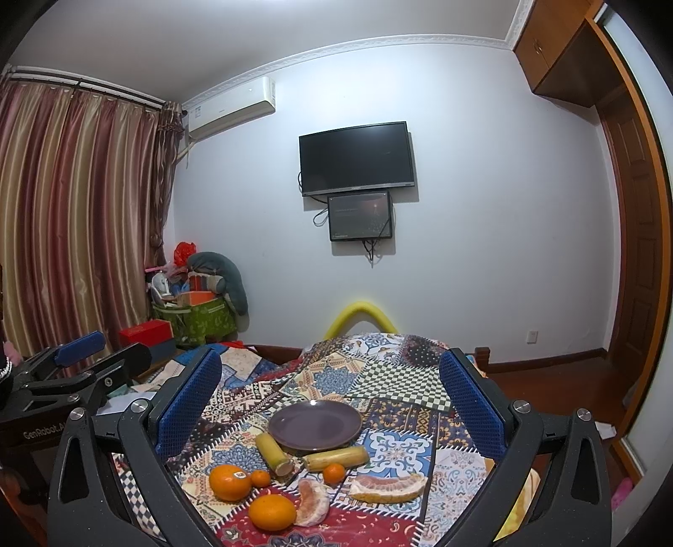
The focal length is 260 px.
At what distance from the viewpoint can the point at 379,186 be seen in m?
1.480

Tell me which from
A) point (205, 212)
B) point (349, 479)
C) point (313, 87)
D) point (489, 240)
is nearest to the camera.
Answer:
point (349, 479)

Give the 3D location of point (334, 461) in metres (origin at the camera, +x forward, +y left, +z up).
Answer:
(0.352, -0.009, -0.300)

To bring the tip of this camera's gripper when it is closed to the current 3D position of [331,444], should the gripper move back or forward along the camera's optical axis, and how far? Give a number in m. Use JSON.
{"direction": "forward", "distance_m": 0.269}

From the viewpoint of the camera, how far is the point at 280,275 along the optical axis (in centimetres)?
183.1

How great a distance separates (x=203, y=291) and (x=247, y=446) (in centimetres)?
151.8

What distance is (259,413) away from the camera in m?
0.503

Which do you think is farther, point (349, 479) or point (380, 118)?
point (380, 118)

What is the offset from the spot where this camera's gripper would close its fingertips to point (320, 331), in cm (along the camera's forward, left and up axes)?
(167.8, 5.9, -33.3)

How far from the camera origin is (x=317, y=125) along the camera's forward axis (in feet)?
5.220

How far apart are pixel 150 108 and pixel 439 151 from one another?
8.203ft

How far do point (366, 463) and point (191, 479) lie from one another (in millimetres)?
306

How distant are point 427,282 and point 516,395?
97.3cm

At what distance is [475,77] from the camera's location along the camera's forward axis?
1200mm

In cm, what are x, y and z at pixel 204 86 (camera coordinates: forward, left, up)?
(166.6, 112.0, 173.7)

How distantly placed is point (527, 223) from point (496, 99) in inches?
35.22

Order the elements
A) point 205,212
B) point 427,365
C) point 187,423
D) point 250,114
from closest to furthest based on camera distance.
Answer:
point 187,423, point 427,365, point 250,114, point 205,212

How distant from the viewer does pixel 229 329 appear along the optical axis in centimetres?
189.9

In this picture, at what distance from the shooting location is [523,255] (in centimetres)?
134.0

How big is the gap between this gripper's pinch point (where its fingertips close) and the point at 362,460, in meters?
0.354

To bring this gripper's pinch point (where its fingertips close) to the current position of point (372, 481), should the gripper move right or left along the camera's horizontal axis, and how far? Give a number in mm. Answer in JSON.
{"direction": "right", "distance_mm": 64}

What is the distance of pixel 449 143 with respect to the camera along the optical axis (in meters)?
1.370

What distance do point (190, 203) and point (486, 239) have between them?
231.5cm

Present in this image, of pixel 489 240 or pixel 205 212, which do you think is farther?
pixel 205 212

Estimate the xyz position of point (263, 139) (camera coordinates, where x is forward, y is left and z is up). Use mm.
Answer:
(1720, 489, 1049)

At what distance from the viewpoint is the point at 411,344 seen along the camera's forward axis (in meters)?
0.829

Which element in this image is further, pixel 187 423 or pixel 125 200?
pixel 125 200
